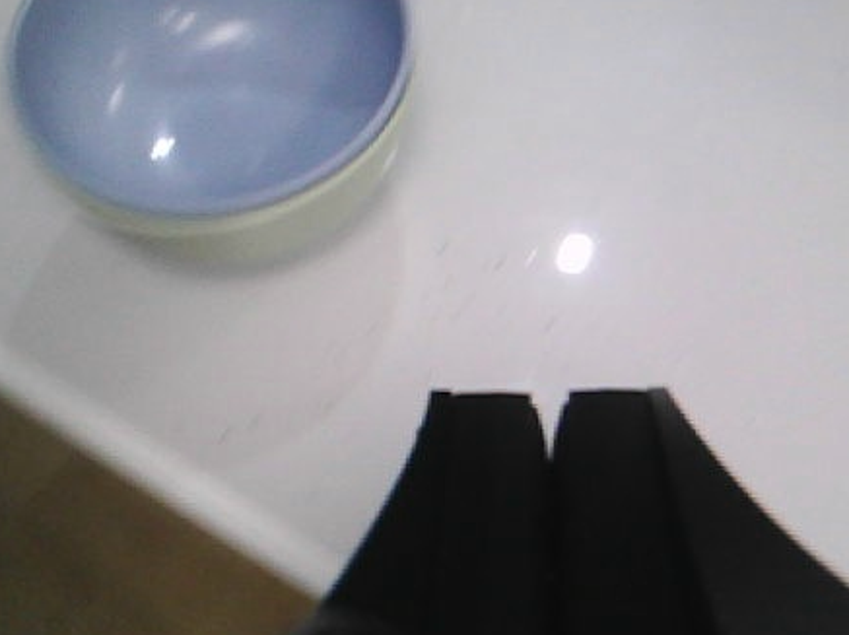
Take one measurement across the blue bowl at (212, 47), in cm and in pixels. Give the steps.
True size ≈ 13.7 cm
Edge pixels: (14, 104), (402, 7)
Size in the image = √((402 - 14)² + (104 - 7)²) = 400 px
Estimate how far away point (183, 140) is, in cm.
38.4
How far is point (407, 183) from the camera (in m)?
0.398
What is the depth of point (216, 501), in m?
0.317
